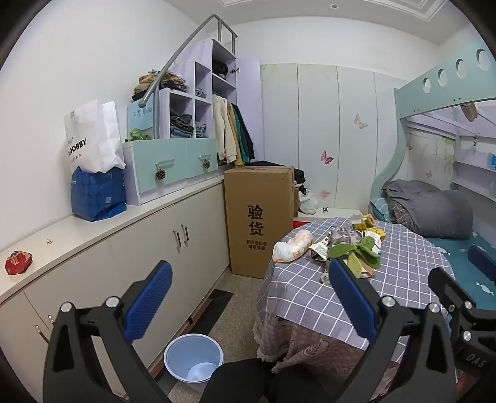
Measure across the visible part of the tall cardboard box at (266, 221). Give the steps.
Actual size ≈ 45.8 cm
Edges: (227, 223), (292, 221)
Size in pixels = √((292 − 227)² + (223 − 221)²) = 65 px
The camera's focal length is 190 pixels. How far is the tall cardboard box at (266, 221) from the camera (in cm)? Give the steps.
Depth = focal length × actual size ÷ size in pixels = 190 × 45.8 ÷ 65 = 133.9 cm
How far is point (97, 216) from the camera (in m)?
0.594
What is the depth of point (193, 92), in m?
1.032
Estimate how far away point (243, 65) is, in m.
1.521
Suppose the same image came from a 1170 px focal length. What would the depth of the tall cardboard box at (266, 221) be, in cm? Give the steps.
Depth = focal length × actual size ÷ size in pixels = 1170 × 45.8 ÷ 65 = 824.4 cm
